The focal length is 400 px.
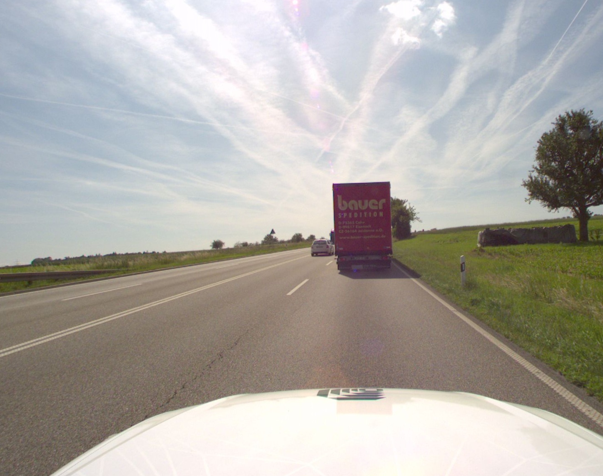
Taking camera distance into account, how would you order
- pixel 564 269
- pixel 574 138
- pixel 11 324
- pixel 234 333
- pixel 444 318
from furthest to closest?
pixel 574 138 → pixel 564 269 → pixel 11 324 → pixel 444 318 → pixel 234 333

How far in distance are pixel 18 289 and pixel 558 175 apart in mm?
38070

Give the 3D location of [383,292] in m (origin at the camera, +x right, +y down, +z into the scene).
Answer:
(2.30, 1.48, 10.88)

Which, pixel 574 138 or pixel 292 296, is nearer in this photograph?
pixel 292 296

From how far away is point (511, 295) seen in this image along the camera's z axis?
8746 millimetres

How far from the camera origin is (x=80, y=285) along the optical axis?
57.0 ft

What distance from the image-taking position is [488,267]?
16.9m

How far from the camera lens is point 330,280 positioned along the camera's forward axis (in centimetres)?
1443

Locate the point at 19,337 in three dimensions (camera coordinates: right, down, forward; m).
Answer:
(-4.63, 1.64, 7.31)

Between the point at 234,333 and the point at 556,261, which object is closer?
the point at 234,333

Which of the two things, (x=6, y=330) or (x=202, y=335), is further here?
(x=6, y=330)

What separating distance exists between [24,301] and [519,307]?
42.9 ft

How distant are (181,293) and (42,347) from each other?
5960 millimetres

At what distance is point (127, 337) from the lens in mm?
6868

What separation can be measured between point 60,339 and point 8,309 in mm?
5264

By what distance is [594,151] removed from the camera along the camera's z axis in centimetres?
3214

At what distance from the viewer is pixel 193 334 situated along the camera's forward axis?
6814mm

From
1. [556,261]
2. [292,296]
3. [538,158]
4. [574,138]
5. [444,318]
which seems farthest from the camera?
[538,158]

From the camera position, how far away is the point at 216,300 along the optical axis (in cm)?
1049

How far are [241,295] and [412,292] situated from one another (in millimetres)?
4711

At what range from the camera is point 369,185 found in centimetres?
1727

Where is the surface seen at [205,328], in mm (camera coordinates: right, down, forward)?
(-1597, 1540, 7179)

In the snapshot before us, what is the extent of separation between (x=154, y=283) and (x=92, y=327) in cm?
863
